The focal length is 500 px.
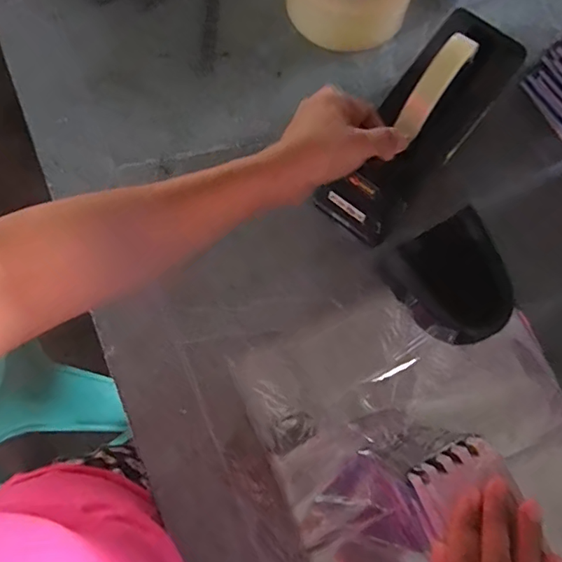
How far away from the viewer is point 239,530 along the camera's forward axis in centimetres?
40.6

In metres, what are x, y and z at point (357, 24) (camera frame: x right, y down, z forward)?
(0.079, -0.263, 0.511)

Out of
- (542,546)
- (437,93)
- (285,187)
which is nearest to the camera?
(542,546)

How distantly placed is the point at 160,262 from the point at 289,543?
248 millimetres

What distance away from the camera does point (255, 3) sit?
56.1 centimetres

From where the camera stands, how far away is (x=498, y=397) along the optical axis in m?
0.437

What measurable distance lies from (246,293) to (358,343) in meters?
0.111

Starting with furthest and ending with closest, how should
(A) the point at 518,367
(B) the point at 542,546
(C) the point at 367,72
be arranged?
(C) the point at 367,72 → (A) the point at 518,367 → (B) the point at 542,546

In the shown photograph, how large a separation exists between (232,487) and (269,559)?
6.1 centimetres

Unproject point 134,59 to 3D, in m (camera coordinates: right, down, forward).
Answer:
(-0.148, -0.222, 0.500)

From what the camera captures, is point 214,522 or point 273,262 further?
point 273,262

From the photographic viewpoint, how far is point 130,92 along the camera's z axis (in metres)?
0.491

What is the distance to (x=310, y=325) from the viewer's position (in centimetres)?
45.7

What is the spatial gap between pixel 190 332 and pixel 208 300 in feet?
0.108

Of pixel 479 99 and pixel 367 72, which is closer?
pixel 479 99

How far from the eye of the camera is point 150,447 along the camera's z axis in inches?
16.63

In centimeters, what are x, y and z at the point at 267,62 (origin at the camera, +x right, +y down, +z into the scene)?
(-1.4, -22.8, 52.0)

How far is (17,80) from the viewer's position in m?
0.515

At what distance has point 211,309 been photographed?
0.453m

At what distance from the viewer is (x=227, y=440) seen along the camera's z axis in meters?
0.426

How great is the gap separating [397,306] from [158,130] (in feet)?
0.944

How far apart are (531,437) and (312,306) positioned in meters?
0.219

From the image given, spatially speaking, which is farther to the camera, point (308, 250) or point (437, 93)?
point (308, 250)
